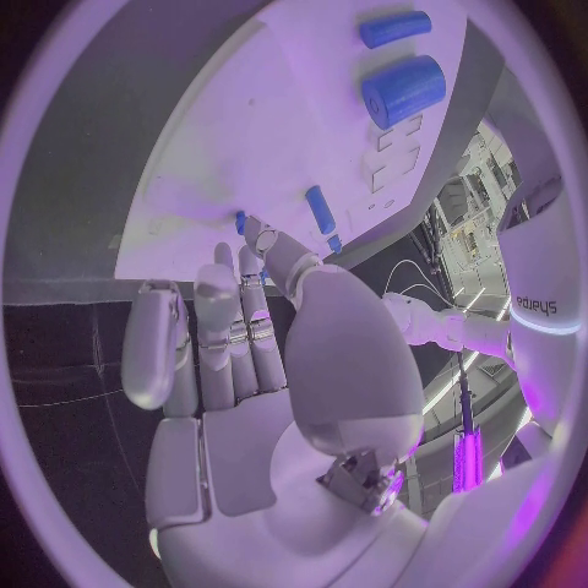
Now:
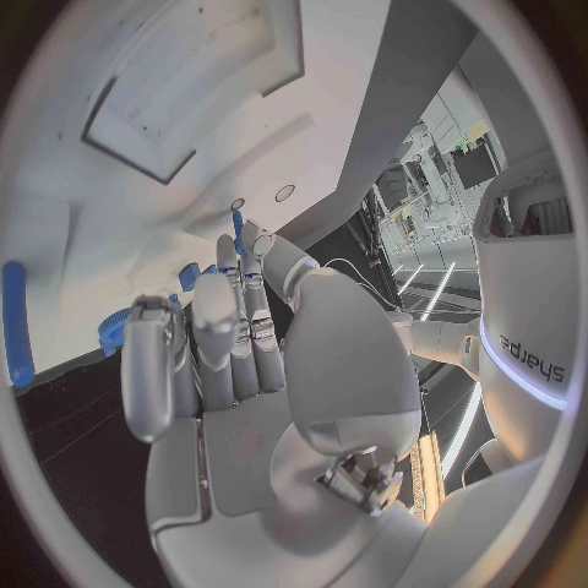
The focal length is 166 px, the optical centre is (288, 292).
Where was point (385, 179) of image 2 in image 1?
[446, 193]
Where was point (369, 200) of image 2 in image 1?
[431, 214]
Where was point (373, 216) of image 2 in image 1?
[434, 227]
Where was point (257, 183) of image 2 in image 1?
[380, 198]
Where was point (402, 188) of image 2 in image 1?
[463, 202]
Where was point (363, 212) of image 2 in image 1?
[425, 225]
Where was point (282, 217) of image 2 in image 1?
[378, 219]
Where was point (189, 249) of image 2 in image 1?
[341, 225]
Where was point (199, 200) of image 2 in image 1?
[360, 201]
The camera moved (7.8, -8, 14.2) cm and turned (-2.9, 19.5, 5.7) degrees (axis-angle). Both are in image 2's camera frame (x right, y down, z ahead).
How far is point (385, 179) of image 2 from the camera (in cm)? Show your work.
Match in image 1: (446, 193)
Lens distortion: too large to triangulate
Depth: about 159.3 cm
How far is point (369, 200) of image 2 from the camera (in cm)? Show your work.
Match in image 1: (431, 214)
Lens distortion: too large to triangulate
Depth: about 58.1 cm
